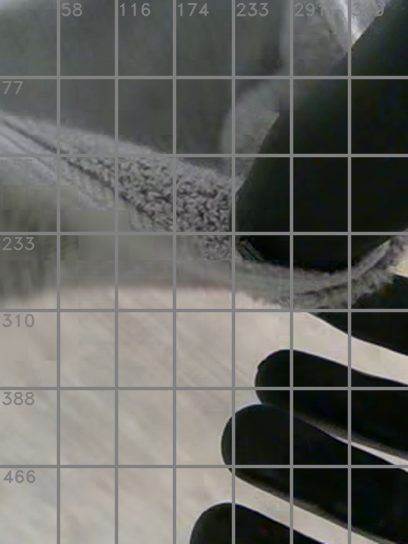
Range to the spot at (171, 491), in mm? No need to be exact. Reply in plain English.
The distance between the lens and the spot at (171, 491) is 556 mm.

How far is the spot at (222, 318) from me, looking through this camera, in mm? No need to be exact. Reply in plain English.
Relative to the camera, the spot at (222, 318) sits at a depth of 664 mm.

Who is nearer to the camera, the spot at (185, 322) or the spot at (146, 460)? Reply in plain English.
Of the spot at (146, 460) and the spot at (185, 322), the one nearer the lens is the spot at (146, 460).

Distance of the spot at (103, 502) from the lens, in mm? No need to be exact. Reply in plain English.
The picture puts the spot at (103, 502) at a depth of 541 mm.

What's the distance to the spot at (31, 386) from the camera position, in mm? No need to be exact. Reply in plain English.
From where the picture was taken, the spot at (31, 386) is about 589 mm away.

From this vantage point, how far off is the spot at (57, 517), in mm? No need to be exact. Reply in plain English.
The depth of the spot at (57, 517) is 527 mm.

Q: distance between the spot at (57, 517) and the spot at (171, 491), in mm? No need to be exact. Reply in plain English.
A string stretched from the spot at (57, 517) to the spot at (171, 491) would measure 106 mm.

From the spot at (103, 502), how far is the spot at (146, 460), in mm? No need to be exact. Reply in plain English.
The spot at (103, 502) and the spot at (146, 460) sit about 56 mm from each other.

